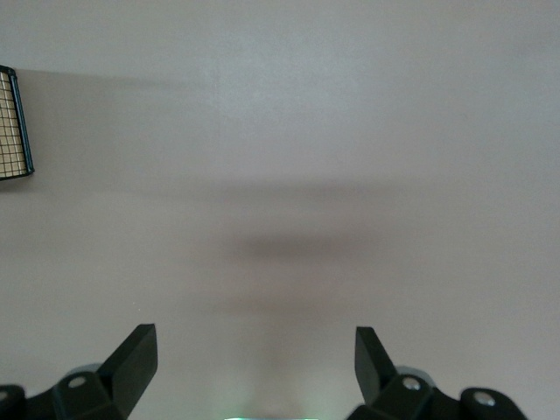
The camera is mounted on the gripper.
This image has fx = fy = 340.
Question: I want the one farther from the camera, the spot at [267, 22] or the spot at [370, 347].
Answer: The spot at [267, 22] is the farther one.

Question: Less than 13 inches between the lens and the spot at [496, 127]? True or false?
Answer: False.

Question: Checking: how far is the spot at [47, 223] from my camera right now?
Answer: About 21.6 inches.

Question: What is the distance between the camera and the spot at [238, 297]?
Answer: The depth is 22.8 inches.

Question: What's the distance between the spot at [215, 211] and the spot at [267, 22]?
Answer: approx 11.4 inches

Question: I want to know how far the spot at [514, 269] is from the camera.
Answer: About 22.2 inches.

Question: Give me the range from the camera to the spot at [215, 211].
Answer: It's roughly 21.3 inches from the lens.

